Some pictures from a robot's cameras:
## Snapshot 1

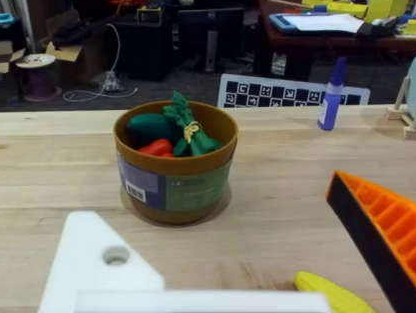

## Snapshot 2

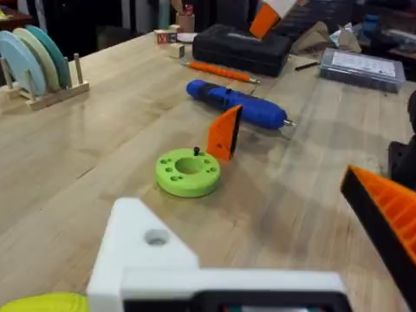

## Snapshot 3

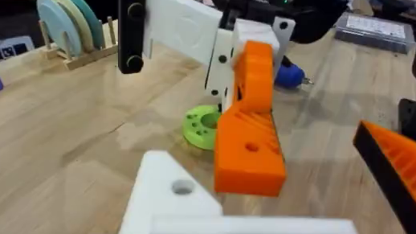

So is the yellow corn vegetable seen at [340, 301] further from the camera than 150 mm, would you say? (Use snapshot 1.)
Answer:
Yes.
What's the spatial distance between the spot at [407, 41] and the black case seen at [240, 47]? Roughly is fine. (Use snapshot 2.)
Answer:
1035 mm.
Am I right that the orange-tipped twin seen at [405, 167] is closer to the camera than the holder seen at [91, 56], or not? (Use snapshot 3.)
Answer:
Yes.
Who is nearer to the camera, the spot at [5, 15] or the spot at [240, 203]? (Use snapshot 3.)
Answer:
The spot at [240, 203].
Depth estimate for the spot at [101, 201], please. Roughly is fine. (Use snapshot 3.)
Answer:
334 mm.
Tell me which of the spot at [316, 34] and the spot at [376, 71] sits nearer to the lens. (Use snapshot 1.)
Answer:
The spot at [316, 34].
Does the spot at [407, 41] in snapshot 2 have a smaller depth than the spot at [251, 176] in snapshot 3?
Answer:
No.
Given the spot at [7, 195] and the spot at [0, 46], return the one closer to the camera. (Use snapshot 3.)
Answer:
The spot at [7, 195].
